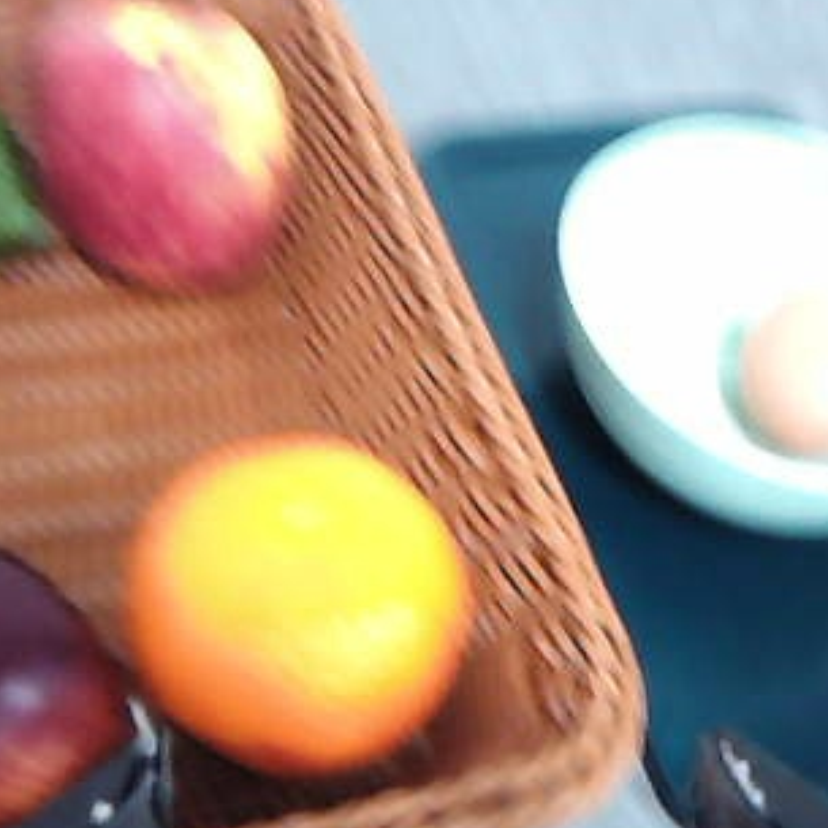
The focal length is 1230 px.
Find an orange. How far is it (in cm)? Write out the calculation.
Pixel: (294, 579)
Opposite edges: (153, 508), (442, 701)
Apparent size = √((442 − 153)² + (701 − 508)²) = 348 px
Actual size ≈ 7.7 cm
Depth = focal length × actual size / apparent size = 1230 × 7.7 / 348 = 27.2 cm
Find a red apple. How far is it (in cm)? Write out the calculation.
Pixel: (161, 131)
Opposite edges: (162, 4), (162, 286)
Apparent size = 286 − 4 = 282 px
Actual size ≈ 7.9 cm
Depth = focal length × actual size / apparent size = 1230 × 7.9 / 282 = 34.5 cm
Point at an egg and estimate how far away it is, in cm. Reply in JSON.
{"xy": [813, 367], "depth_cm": 39.0}
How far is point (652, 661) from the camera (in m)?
0.342
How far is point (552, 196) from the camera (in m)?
0.450
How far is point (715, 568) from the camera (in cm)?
36.6
